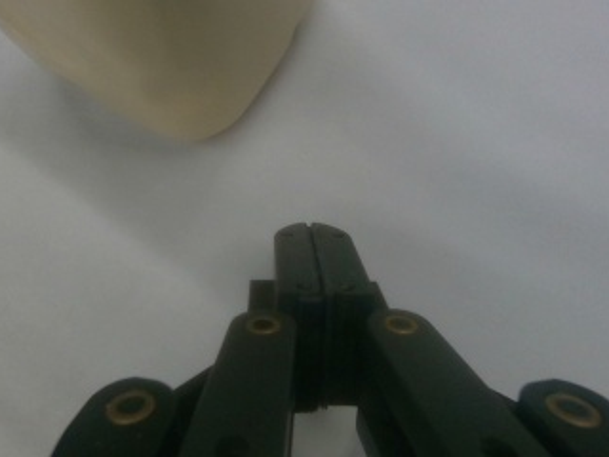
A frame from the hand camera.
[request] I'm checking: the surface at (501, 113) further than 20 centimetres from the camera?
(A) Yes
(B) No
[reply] B
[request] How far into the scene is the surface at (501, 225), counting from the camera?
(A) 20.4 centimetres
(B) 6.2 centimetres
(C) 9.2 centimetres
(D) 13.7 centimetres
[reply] D
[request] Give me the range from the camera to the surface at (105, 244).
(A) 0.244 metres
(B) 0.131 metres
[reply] B
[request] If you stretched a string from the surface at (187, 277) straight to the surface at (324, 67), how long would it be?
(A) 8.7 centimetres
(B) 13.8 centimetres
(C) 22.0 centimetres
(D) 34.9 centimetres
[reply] A
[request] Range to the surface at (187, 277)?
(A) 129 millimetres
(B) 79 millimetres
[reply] A
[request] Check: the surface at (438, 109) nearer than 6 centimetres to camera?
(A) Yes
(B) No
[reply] B
